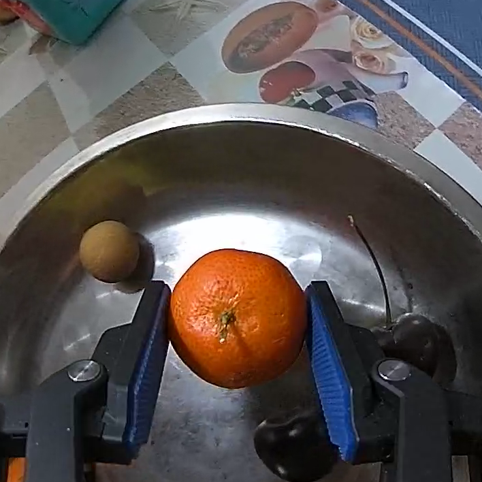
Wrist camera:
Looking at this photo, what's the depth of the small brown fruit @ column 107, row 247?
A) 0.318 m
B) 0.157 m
B
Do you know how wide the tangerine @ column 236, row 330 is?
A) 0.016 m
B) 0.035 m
B
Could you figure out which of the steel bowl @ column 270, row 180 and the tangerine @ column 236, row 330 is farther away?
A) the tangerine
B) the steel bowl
B
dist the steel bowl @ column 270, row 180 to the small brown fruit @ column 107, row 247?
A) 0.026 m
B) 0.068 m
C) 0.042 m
B
